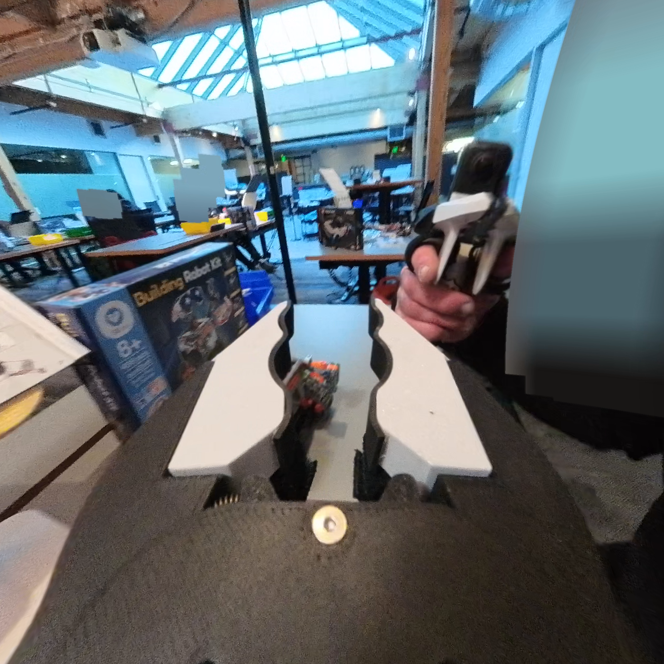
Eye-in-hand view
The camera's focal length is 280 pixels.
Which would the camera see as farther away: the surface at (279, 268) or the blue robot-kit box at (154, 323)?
surface at (279, 268)
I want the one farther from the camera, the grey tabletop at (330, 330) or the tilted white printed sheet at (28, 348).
grey tabletop
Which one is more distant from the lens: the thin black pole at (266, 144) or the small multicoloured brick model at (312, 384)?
thin black pole
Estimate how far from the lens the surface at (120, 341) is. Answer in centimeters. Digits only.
34.1
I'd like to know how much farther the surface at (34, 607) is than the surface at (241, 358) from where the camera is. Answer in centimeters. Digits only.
15.5
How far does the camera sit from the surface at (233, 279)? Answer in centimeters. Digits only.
57.3
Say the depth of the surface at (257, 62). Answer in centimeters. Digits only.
128.5
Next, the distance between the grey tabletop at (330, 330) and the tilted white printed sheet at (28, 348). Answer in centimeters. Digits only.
49.4
